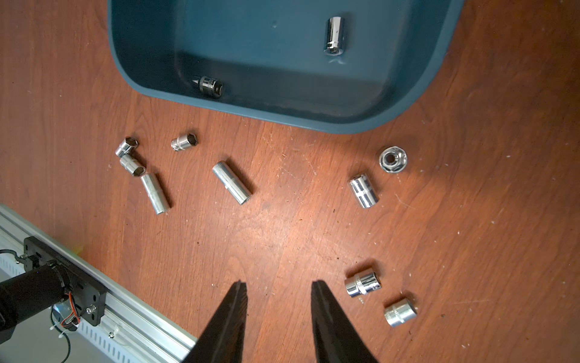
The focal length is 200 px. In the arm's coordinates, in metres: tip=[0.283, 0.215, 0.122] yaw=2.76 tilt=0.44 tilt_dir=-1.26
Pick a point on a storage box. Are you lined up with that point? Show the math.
Storage box: pixel (313, 123)
Going straight down, the gripper lands at: (316, 219)
Error right in the picture ≈ 0.005 m
Error up in the picture ≈ 0.078 m
Picture right, in the arm's axes = (cos(yaw), sin(yaw)) = (cos(2.76), sin(2.76)) = (-0.928, 0.372)
Picture up, in the arm's axes = (-sin(yaw), cos(yaw)) = (-0.372, -0.928)
Move = error right · picture right + error up · picture up = 0.005 · (-0.928, 0.372) + 0.078 · (-0.372, -0.928) = (-0.034, -0.071) m
Target = tip + move = (0.283, 0.215) + (-0.034, -0.071) = (0.249, 0.144) m
Length of the move = √((-0.034)² + (-0.071)²) = 0.079 m
Lined up (within 0.02 m)? 0.079 ≥ 0.02, so no
